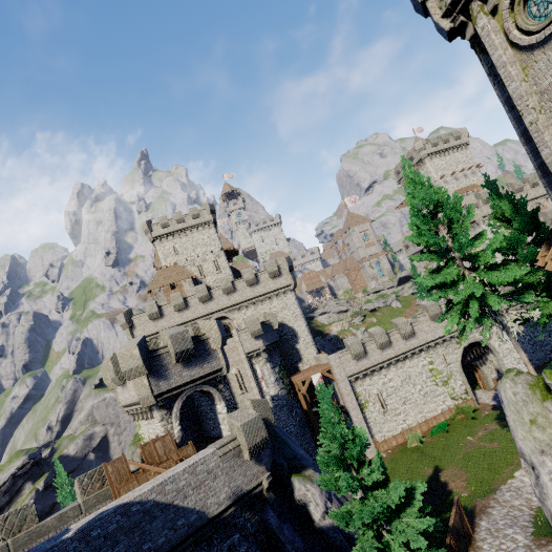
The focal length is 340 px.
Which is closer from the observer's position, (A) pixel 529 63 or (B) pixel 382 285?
(A) pixel 529 63

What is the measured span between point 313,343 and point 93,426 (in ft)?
190

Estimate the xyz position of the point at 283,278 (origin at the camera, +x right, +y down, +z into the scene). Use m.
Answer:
(0.97, 0.48, 42.25)

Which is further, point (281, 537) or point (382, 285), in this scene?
point (382, 285)

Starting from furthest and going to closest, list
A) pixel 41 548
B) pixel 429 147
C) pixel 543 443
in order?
pixel 429 147 → pixel 543 443 → pixel 41 548

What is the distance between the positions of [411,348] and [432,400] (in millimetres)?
5943

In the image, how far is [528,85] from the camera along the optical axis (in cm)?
1311

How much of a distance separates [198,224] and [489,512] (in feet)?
161

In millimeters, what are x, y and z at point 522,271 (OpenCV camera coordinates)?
(11599, -165, 15832)

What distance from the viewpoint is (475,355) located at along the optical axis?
124ft

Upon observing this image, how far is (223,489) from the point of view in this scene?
1536 cm

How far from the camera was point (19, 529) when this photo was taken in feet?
46.0

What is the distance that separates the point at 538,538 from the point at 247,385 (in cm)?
2535

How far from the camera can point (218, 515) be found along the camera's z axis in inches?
587

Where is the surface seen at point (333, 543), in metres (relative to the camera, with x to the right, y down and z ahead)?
(2.94, 13.83, 16.64)

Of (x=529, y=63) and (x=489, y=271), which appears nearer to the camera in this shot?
(x=529, y=63)

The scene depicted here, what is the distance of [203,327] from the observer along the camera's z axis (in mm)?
22471

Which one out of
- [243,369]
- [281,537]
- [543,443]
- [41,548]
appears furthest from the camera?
[243,369]

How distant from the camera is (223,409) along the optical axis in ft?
70.1

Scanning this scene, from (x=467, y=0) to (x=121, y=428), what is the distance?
274 ft

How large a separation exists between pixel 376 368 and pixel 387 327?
107ft

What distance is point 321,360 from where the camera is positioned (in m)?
38.3

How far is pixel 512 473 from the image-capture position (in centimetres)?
2298
